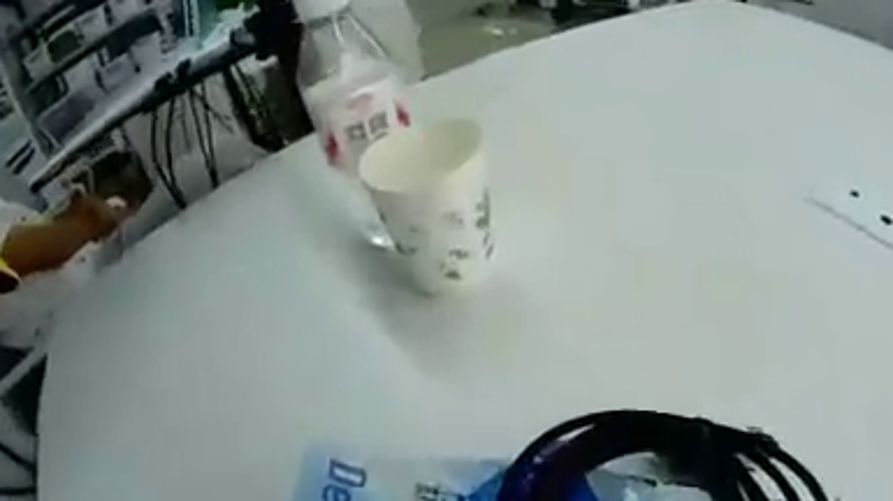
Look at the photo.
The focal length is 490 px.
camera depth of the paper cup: 0.224 m
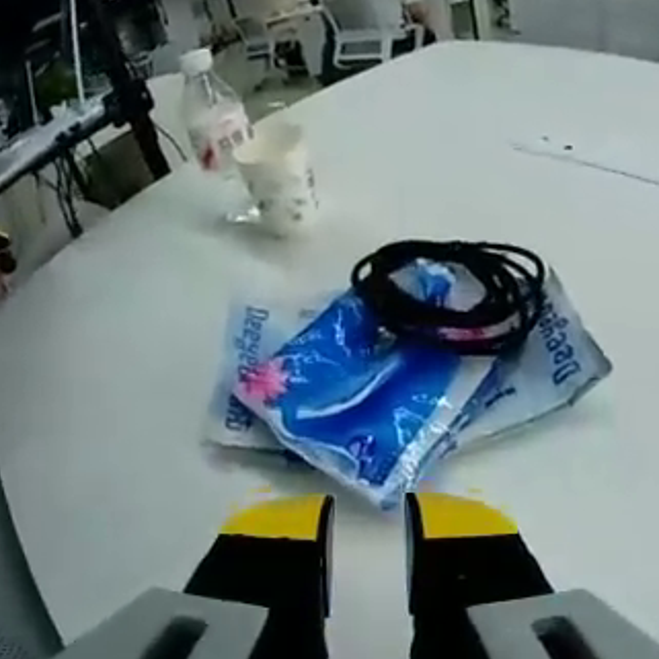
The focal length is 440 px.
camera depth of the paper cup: 0.326 m
